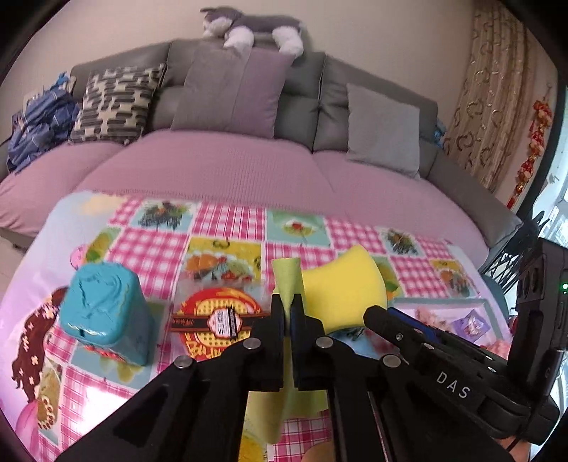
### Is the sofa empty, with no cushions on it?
No, there are cushions resting on the sofa.

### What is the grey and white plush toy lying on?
The top of the sofa's backrest.

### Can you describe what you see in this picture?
Your black gripper is over a table with a colourful patchwork cloth, near a pale green cloth, a yellow object and a teal container, with a pink and grey sofa behind.

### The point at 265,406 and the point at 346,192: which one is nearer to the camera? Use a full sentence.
Checking the point at 265,406 against the point at 346,192, the one with less depth is the point at 265,406.

